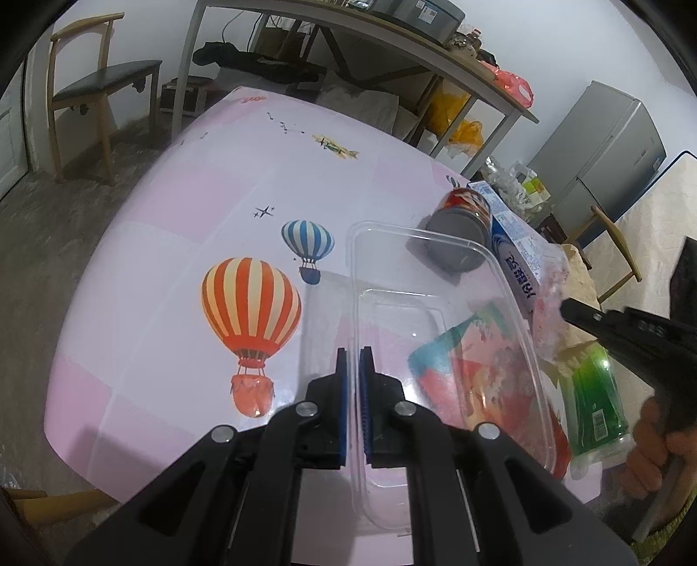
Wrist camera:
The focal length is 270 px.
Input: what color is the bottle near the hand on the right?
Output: The bottle is green.
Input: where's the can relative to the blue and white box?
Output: The can is right next to the blue and white box, on its left.
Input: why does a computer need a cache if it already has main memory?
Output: A cache keeps frequently used data in faster storage close to the processor, so it waits less on main memory.
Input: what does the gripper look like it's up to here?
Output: It seems to be handling a clear plastic tray at a table with several packaged items on it.
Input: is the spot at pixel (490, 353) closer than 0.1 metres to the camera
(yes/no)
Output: No.
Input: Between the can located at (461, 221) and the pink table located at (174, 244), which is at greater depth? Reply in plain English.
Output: The can is the more distant one.
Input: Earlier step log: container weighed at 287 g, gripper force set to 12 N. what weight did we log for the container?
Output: 287 g
